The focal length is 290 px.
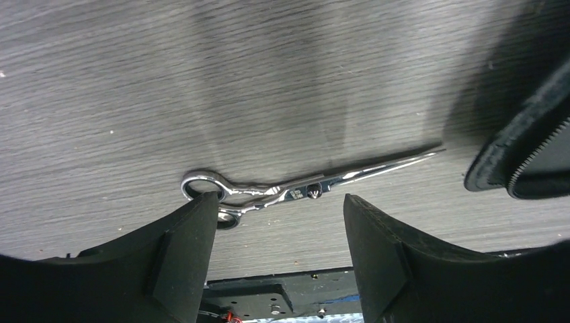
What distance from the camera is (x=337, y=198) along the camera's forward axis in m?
0.182

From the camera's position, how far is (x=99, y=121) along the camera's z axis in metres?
0.139

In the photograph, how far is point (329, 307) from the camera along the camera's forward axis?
312mm

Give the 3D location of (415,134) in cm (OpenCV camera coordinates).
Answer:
(6.6, -1.4, 14.5)

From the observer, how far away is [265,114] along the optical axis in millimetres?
136

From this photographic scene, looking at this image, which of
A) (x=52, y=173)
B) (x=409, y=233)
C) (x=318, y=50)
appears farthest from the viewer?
(x=52, y=173)

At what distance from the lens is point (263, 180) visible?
17.0 cm

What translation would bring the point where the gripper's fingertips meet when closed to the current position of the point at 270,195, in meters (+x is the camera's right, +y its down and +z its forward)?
(-0.006, 0.002, 0.029)

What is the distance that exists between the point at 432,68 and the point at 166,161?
13.7 centimetres

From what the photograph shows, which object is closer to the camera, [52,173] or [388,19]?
[388,19]

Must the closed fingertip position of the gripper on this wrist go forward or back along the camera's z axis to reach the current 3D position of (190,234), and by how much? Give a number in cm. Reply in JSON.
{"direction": "back", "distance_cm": 4.4}

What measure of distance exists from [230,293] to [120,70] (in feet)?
0.762

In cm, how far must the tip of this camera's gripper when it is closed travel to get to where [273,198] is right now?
2.7

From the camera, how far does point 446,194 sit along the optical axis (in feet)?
0.588

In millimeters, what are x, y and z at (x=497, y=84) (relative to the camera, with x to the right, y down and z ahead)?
(92, -34, 125)

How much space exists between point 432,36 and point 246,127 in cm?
8.8

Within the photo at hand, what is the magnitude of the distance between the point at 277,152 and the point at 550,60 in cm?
12.3

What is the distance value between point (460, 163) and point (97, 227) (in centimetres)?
24.1

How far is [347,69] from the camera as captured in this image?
120 mm

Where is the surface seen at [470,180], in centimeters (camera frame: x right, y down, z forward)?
(8.3, 0.8, 12.9)

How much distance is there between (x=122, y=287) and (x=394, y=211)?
0.557 feet

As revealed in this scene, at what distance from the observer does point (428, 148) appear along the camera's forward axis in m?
0.152

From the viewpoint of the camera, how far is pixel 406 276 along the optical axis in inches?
2.90

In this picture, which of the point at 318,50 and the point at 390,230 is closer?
the point at 390,230

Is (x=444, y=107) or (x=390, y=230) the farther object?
(x=444, y=107)

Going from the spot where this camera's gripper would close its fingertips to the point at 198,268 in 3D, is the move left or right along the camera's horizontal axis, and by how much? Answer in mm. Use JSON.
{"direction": "left", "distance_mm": 31}

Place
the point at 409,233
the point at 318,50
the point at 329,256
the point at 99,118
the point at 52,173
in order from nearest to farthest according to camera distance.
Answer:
1. the point at 409,233
2. the point at 318,50
3. the point at 99,118
4. the point at 52,173
5. the point at 329,256
